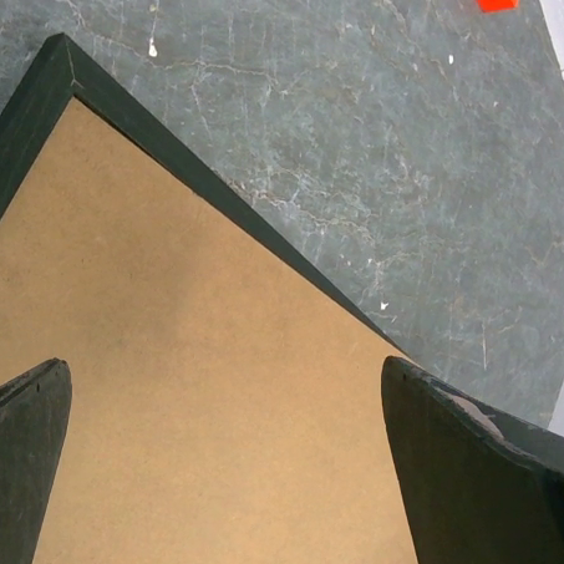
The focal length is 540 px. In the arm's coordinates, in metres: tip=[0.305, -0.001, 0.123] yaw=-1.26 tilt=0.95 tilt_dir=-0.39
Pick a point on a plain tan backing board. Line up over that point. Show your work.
Plain tan backing board: at (227, 497)
Spot straight below the gripper: (49, 305)
Gap right in the picture: about 0.104 m
Gap up in the picture: about -0.137 m
Picture right, in the arm's axes = (cos(yaw), sin(yaw)) = (cos(-1.26), sin(-1.26)) = (0.306, -0.952)
Picture up, in the arm's axes = (-sin(yaw), cos(yaw)) = (0.952, 0.306)
Move = gap right * picture right + gap up * picture up = 0.104 * (0.306, -0.952) + (-0.137) * (0.952, 0.306) = (-0.099, -0.141) m
New position = tip + move = (0.305, -0.001) + (-0.099, -0.141) = (0.206, -0.142) m
Distance to move = sqrt((-0.099)^2 + (-0.141)^2) = 0.172 m
Lined up before the move (within 0.02 m)? 0.172 >= 0.02, so no
